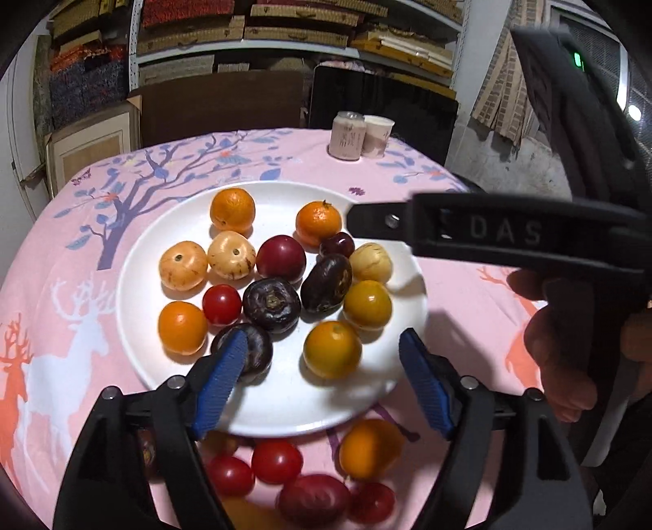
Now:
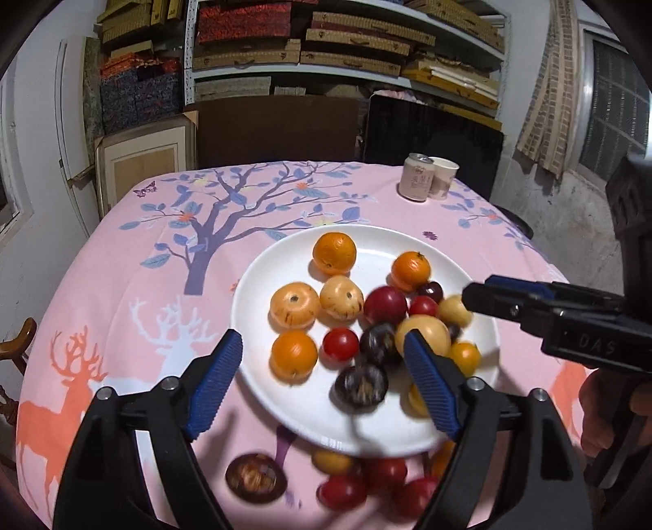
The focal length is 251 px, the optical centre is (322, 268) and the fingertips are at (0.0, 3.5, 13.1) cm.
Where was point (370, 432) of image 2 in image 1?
[258, 405]
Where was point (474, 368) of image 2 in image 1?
[385, 318]
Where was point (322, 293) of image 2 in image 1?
[209, 251]
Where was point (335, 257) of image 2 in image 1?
[228, 212]
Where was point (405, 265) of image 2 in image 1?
[308, 215]
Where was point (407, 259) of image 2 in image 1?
[310, 209]
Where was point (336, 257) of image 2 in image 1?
[228, 213]
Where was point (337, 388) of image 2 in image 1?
[212, 352]
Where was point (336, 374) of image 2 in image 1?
[213, 338]
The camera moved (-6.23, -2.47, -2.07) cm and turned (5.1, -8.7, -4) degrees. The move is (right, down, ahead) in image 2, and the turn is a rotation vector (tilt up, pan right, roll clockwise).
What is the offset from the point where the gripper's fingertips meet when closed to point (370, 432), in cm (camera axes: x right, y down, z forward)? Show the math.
Same point in image 1: (258, 405)
Lens distortion: too large to triangulate
Depth ≈ 15.3 cm
Right of the camera ≈ 3.5 cm
Down from the camera ≈ 12.0 cm
Offset = (right, down, depth) - fingertips = (3.5, 12.0, 15.3) - (0.0, 3.5, 13.1) = (3.5, 8.5, 2.2) cm
Between the fingers? no
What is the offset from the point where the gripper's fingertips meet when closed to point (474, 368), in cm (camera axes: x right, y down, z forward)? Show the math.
Same point in image 1: (385, 318)
Lens distortion: too large to triangulate
Depth ≈ 17.0 cm
Right of the camera ≈ 12.7 cm
Down from the camera ≈ 8.4 cm
Offset = (right, down, depth) - fingertips = (12.7, 8.4, 17.0) - (0.0, 3.5, 13.1) = (12.7, 4.9, 3.9) cm
Between the fingers? no
